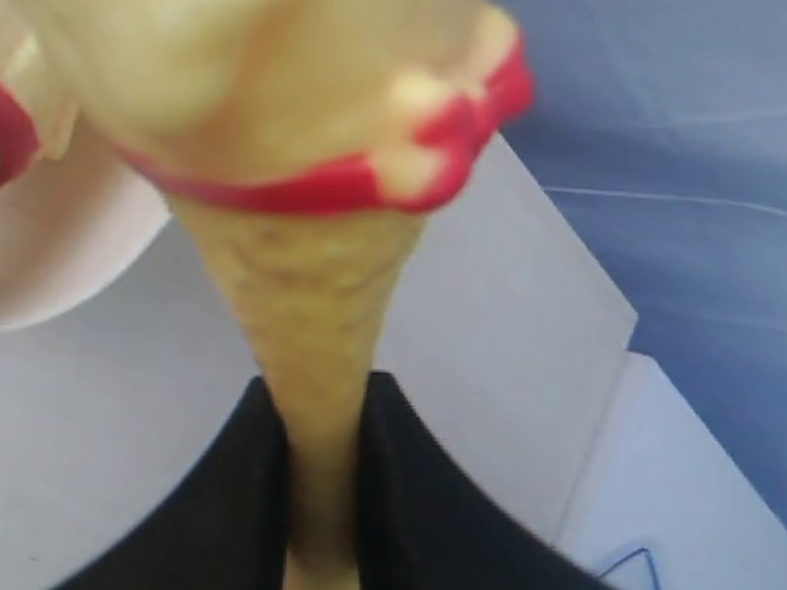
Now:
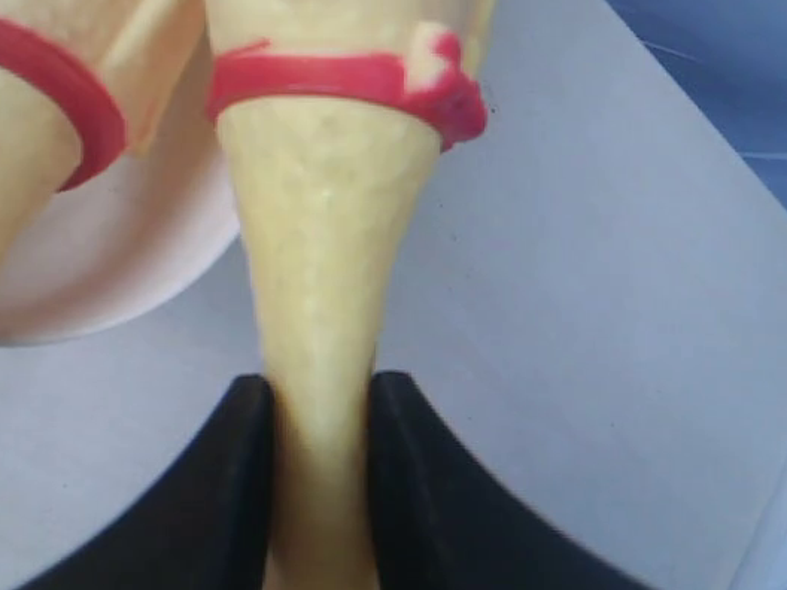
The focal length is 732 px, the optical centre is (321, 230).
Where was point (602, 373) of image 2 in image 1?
[437, 383]
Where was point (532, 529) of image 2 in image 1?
on the gripper
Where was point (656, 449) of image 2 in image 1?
[480, 450]
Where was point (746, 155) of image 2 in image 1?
[555, 197]
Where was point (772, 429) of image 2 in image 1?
[573, 433]
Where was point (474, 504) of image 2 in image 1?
on the gripper
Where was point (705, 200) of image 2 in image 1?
[522, 234]
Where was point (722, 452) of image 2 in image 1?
[533, 453]
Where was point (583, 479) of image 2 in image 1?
hidden
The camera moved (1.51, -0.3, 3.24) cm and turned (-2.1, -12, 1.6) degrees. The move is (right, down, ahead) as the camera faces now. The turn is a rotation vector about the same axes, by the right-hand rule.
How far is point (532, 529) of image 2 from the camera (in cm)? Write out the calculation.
Match in image 1: it moves with the camera, so can't triangulate
Depth ≈ 7.4 cm
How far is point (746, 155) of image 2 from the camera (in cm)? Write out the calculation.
Match in image 1: (555, 197)
Lens distortion: small
With the camera's turn undone = (555, 197) rotated by (2.1, 12, -1.6) degrees = (738, 156)
Parallax in x = 738 - 746 = -8 px, too small to triangulate
Depth ≈ 64.9 cm
